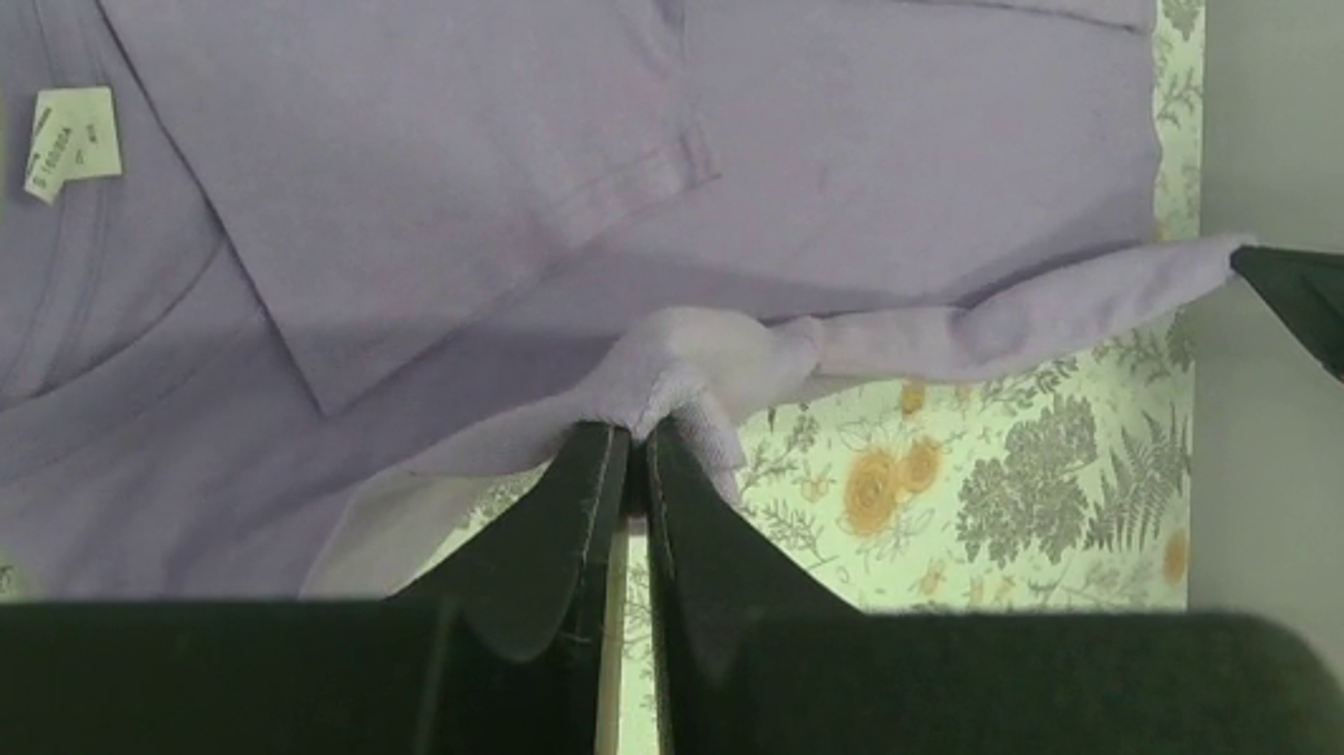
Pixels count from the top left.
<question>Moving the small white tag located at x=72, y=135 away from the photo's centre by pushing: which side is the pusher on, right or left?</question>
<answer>Right</answer>
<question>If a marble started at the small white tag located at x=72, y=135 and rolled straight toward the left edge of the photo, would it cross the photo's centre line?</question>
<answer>No</answer>
